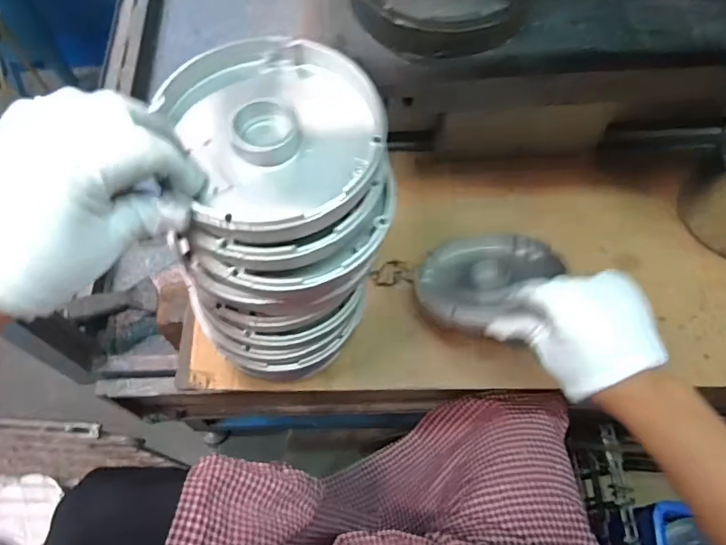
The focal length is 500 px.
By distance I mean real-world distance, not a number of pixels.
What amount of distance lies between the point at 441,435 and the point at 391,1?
0.54 metres

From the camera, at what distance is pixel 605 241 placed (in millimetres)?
577

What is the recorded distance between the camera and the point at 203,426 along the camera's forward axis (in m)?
1.08

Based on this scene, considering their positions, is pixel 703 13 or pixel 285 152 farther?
pixel 703 13

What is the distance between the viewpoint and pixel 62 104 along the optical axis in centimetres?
25.6

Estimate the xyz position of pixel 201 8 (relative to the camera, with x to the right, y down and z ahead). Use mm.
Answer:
(-303, -477, 953)

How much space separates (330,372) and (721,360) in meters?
0.39

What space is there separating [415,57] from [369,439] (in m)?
0.88

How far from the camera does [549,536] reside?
1.727 feet

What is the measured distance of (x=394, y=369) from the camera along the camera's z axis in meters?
0.50

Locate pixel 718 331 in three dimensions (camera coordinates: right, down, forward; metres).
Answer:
(0.360, 0.064, 0.544)

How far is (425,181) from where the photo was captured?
0.63 m

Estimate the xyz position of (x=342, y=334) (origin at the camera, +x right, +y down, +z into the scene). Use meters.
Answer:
(-0.019, 0.053, 0.412)

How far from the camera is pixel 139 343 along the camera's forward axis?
65.0 cm

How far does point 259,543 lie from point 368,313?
0.24m

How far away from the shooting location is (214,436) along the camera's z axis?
1213mm

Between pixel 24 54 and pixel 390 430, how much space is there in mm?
1501

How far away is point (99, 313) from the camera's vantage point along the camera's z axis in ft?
2.00

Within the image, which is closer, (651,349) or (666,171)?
(651,349)

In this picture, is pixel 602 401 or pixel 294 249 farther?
pixel 602 401

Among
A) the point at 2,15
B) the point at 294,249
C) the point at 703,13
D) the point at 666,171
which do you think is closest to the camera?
the point at 294,249

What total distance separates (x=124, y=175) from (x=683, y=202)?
0.63m

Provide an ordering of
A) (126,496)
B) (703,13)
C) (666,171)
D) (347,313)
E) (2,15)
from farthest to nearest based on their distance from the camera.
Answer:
(2,15), (666,171), (703,13), (126,496), (347,313)
